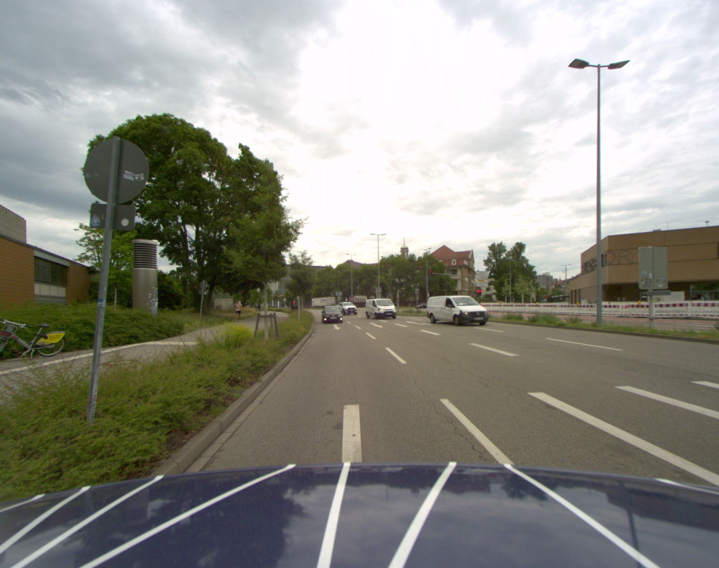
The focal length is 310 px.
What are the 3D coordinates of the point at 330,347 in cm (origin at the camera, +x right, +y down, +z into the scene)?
(-115, 249, 1193)

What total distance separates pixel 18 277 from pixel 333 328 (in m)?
17.7

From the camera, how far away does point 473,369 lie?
747 cm

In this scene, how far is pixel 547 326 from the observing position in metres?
16.4

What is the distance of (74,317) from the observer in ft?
33.6

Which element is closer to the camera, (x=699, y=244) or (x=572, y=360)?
(x=572, y=360)

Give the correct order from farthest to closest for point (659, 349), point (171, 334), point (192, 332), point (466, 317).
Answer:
1. point (466, 317)
2. point (192, 332)
3. point (171, 334)
4. point (659, 349)

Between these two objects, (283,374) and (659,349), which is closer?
(283,374)

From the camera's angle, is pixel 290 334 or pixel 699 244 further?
pixel 699 244

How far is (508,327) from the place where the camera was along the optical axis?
694 inches

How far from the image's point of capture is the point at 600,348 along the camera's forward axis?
10.0m

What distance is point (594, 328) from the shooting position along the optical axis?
1468cm

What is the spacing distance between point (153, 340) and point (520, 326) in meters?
18.4

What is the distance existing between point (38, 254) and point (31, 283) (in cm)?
214

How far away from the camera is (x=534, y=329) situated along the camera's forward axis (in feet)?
53.9

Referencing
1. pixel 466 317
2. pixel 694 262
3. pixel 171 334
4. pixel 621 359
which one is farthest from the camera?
pixel 694 262

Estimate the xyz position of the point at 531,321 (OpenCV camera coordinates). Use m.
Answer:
(9.56, 2.14, 17.82)

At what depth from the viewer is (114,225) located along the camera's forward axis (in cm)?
269

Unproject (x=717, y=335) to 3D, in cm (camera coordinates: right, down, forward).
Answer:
(1202, 177, 1093)

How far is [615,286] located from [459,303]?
24289 millimetres

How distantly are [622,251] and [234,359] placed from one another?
37.7 metres

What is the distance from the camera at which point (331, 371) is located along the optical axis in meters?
7.57

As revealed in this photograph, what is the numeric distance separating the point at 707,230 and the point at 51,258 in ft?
170
